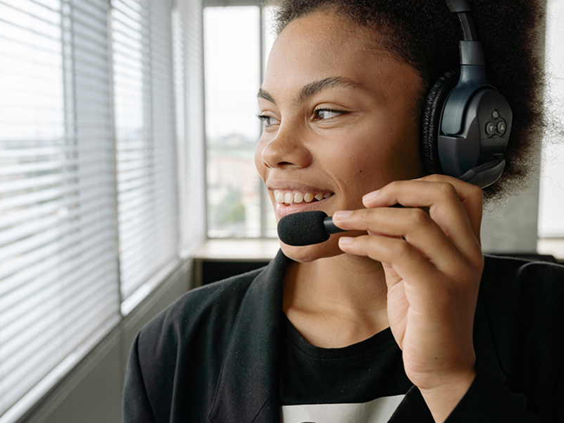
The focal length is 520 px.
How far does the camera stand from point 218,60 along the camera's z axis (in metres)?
3.89

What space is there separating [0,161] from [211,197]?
2.74 m

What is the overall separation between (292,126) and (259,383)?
44 cm

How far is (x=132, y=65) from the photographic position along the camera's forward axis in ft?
7.67

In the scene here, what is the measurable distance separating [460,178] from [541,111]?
1.29 ft

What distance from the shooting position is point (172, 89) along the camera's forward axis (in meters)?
3.06

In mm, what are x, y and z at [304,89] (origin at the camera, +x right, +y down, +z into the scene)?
(37, -196, 833)

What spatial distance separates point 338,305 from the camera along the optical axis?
99cm

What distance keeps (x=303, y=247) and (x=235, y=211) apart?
3.26 m

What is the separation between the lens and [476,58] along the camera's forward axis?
2.65 feet

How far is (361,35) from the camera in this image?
0.85m

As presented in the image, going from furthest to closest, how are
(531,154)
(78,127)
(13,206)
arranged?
1. (78,127)
2. (13,206)
3. (531,154)

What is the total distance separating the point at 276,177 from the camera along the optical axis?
870mm

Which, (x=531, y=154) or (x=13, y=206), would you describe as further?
(x=13, y=206)

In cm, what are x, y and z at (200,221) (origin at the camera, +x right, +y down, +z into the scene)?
(-61, 8, 387)

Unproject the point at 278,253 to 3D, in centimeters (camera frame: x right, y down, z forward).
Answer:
(-1, 8, 104)

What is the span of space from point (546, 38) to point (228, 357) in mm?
1087

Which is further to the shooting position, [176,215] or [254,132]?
[254,132]

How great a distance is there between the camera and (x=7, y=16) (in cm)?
134

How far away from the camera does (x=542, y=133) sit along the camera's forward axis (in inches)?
42.6

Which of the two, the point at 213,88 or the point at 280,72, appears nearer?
the point at 280,72

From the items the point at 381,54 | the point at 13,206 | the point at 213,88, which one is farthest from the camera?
the point at 213,88

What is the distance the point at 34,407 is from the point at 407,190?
1.22 meters
